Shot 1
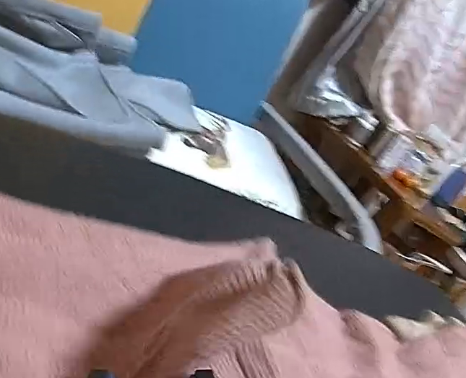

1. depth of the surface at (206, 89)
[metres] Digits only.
0.988
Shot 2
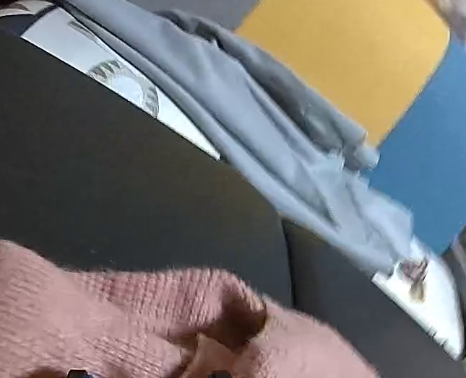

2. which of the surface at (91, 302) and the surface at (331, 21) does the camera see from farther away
surface at (331, 21)
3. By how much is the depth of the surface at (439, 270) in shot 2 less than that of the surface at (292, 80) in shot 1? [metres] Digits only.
0.445
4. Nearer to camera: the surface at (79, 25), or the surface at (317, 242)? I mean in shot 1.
surface at (317, 242)
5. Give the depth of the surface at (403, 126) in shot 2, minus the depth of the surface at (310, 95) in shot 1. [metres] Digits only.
-0.443
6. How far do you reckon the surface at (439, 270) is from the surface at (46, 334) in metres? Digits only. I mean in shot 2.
1.013
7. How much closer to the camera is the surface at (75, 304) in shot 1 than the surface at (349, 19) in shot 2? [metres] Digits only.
0.639
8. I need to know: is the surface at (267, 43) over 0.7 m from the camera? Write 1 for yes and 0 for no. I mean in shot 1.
1
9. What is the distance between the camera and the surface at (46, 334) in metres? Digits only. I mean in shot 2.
0.125
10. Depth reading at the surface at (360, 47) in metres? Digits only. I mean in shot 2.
0.843
